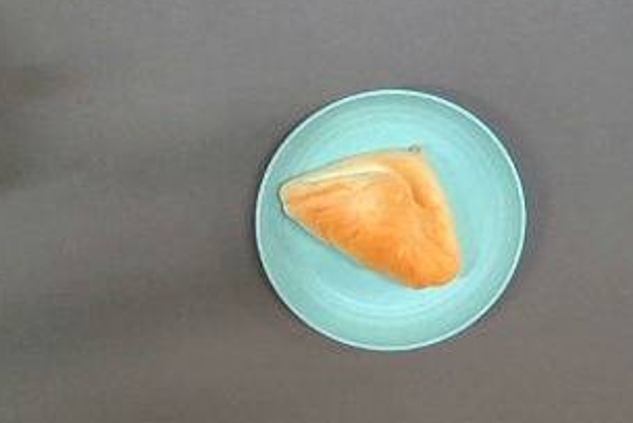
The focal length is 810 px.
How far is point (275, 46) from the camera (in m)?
0.586
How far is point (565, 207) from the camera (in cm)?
61.6
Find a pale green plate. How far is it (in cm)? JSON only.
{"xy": [344, 301], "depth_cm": 61.8}
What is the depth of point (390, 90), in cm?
58.2
